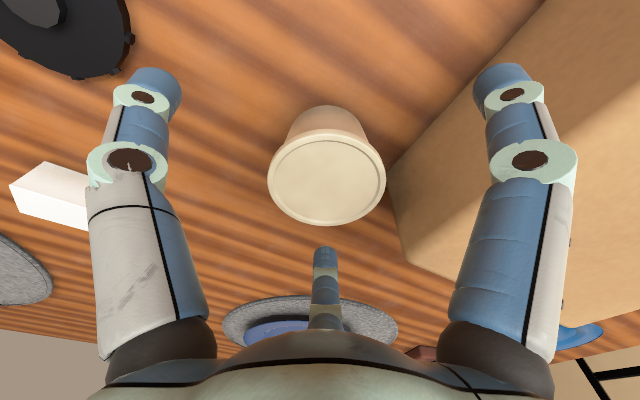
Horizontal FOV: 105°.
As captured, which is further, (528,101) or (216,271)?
(216,271)

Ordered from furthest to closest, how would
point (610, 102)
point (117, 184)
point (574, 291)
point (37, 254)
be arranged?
point (37, 254), point (574, 291), point (610, 102), point (117, 184)

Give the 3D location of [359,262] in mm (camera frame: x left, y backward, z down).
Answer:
(-71, -439, 112)

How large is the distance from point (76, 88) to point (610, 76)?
1.334 ft

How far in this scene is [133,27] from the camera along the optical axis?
0.673 feet

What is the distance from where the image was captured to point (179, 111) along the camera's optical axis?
0.254 metres

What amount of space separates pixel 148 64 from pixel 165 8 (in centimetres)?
5.2

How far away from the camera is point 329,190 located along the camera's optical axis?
22.1 centimetres

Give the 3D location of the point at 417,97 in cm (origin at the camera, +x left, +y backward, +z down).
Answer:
(-9.5, -24.0, -10.0)

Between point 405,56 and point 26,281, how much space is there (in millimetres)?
790

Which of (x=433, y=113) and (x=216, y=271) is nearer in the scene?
(x=433, y=113)

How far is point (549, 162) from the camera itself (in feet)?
0.200

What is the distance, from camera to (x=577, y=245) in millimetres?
181

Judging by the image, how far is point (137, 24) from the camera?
0.669ft

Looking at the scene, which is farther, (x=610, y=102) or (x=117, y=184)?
(x=610, y=102)

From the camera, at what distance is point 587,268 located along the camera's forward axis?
199 mm

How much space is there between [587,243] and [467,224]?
0.092m

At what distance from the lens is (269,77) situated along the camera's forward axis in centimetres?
23.0

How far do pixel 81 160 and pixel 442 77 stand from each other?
0.415m

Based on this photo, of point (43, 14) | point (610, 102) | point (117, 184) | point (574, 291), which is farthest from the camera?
point (574, 291)

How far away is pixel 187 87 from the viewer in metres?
0.238

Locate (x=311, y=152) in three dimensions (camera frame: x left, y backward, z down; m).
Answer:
(0.007, -0.194, -0.038)

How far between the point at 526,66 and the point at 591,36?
0.034 meters
